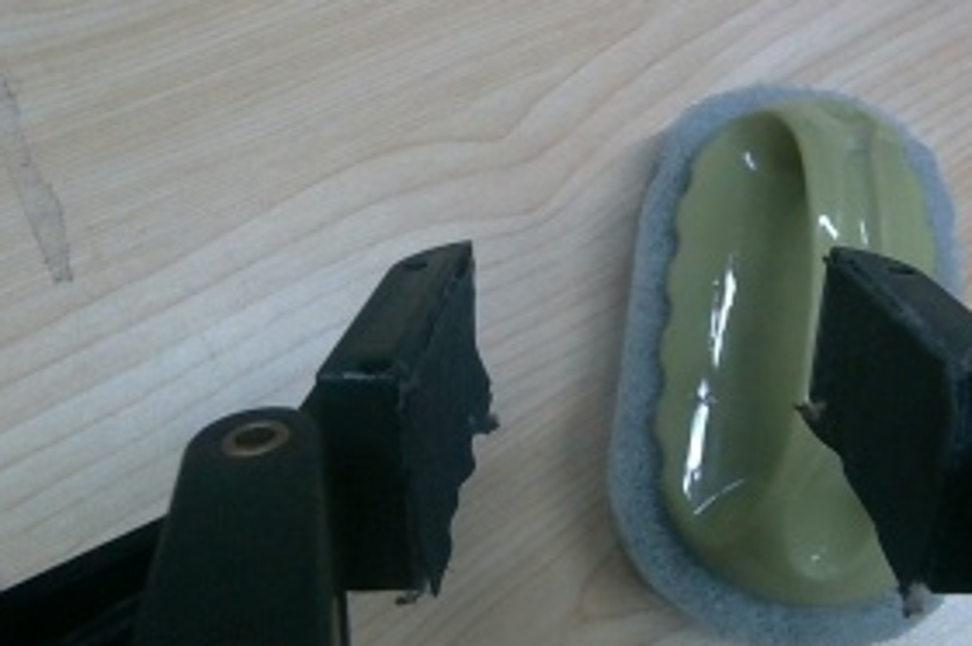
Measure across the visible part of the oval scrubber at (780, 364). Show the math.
Real span ≈ 12.0 cm
Edges: (740, 642), (819, 95)
Span in the image = √((819 − 740)² + (642 − 95)²) = 553 px
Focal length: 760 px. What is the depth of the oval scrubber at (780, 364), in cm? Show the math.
Depth = focal length × real span ÷ span in the image = 760 × 12.0 ÷ 553 = 16.5 cm
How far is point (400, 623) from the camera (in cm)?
17.1
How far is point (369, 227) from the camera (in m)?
0.21
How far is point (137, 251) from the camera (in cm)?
20.3
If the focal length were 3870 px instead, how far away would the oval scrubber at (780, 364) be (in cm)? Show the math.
Depth = focal length × real span ÷ span in the image = 3870 × 12.0 ÷ 553 = 84.0 cm
